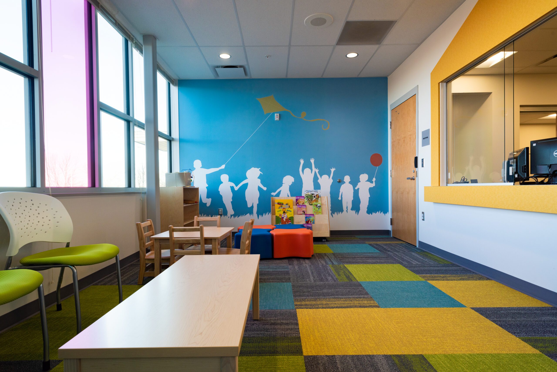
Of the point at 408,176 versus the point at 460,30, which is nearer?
the point at 460,30

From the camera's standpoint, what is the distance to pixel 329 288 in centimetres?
291

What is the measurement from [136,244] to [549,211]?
473cm

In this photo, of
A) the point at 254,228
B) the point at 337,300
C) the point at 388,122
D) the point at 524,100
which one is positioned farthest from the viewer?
the point at 388,122

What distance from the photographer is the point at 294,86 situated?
237 inches

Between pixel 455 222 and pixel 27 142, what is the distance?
477 centimetres

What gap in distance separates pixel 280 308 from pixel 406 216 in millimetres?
3621

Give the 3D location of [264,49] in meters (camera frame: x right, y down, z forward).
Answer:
(-0.24, -2.24, 4.69)

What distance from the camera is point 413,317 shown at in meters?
2.22

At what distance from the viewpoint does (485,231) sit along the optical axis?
10.5 ft

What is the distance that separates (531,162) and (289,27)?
327cm

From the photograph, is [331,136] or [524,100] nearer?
[524,100]

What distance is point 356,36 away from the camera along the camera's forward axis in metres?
4.30

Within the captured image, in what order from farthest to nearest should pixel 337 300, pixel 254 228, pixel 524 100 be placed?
pixel 254 228 > pixel 524 100 > pixel 337 300

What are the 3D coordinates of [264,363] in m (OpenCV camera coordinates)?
(-0.08, 1.04, 1.67)

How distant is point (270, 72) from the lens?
5688 mm

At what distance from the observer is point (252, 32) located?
4.16 m

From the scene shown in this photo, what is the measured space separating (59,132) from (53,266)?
5.21 ft

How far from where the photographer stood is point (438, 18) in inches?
152

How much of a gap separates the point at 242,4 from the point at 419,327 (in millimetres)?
3862

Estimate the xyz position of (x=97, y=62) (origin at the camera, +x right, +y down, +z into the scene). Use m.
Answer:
(-2.15, -1.47, 3.39)

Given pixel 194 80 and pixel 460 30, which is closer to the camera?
pixel 460 30

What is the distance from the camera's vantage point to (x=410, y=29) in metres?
4.12
